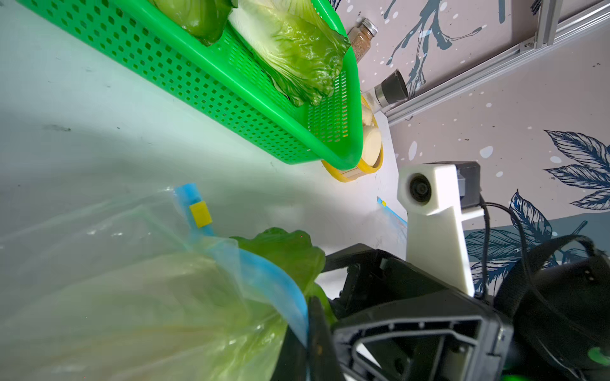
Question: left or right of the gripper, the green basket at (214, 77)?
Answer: To center on the green basket at (214, 77), the arm must translate left.

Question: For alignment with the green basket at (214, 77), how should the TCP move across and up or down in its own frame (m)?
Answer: The in-plane displacement from the gripper axis to the green basket at (214, 77) amounts to 0.063 metres to the left and 0.084 metres up.

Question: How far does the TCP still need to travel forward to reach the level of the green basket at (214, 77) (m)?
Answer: Along the tool axis, the green basket at (214, 77) sits beyond the tool tip by 0.107 metres.

